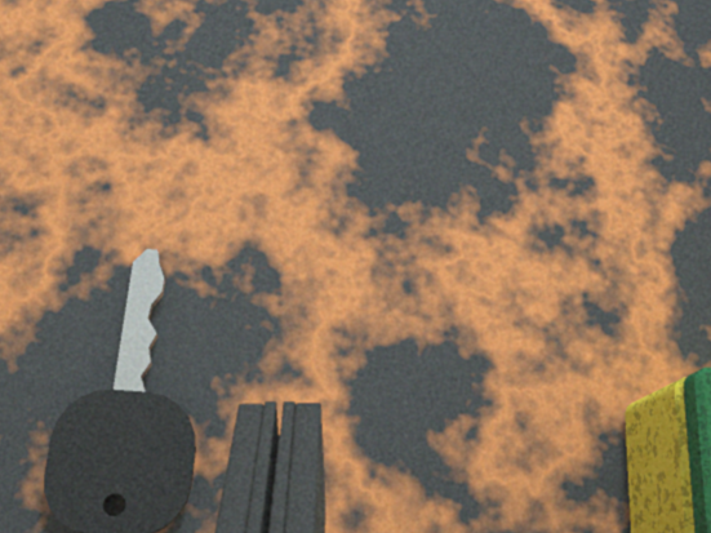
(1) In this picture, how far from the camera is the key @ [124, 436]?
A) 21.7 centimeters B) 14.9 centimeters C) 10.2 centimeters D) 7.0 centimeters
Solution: B
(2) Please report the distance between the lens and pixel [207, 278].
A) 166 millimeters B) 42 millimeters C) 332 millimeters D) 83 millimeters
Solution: A
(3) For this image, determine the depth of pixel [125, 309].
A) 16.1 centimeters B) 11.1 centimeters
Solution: A
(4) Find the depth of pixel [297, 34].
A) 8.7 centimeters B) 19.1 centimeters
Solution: B
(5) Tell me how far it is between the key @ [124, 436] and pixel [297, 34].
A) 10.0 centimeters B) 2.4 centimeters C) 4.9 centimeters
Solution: A
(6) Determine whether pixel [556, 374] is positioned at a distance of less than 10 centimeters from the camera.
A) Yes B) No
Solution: B
